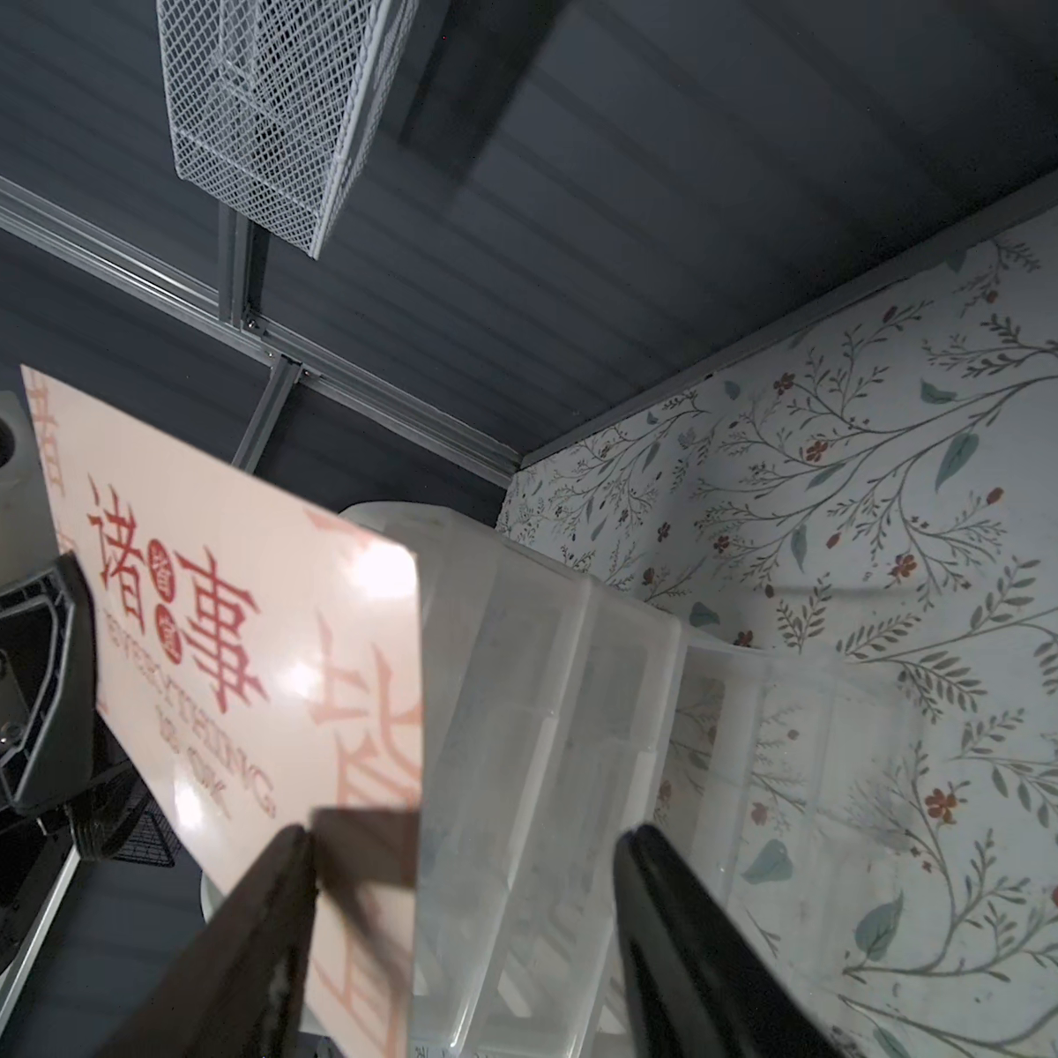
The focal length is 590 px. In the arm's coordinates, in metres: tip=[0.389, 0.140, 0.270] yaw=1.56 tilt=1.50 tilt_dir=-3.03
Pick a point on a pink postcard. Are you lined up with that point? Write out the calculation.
Pink postcard: at (256, 604)
Going straight down, the gripper lands at: (477, 857)
Error right in the picture: about 0.012 m, ignoring height (the point only appears left of the landing spot because of the viewpoint)
Error up in the picture: about 0.018 m
Picture right, in the arm's axes = (cos(yaw), sin(yaw)) = (cos(1.56), sin(1.56)) = (0.011, 1.000)
Picture up, in the arm's axes = (-sin(yaw), cos(yaw)) = (-1.000, 0.011)
Move = error right * picture right + error up * picture up = 0.012 * (0.011, 1.000) + 0.018 * (-1.000, 0.011) = (-0.018, 0.012) m
New position = tip + move = (0.389, 0.140) + (-0.018, 0.012) = (0.371, 0.152) m
Distance to move = sqrt((-0.018)^2 + 0.012^2) = 0.022 m
Lined up (within 0.02 m)? 0.022 >= 0.02, so no
